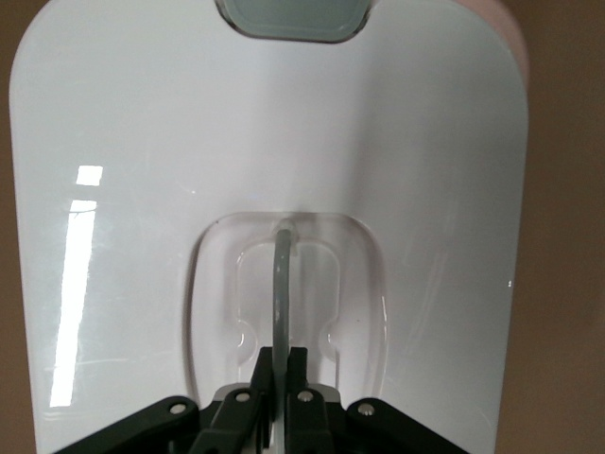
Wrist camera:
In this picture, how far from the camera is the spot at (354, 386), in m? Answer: 0.232 metres
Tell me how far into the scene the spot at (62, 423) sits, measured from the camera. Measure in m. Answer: 0.232 metres
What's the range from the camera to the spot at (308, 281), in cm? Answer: 21.8 centimetres
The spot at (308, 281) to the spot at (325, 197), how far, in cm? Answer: 5.1 centimetres
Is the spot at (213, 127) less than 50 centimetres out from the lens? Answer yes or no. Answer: Yes
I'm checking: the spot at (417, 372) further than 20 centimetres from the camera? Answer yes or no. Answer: Yes
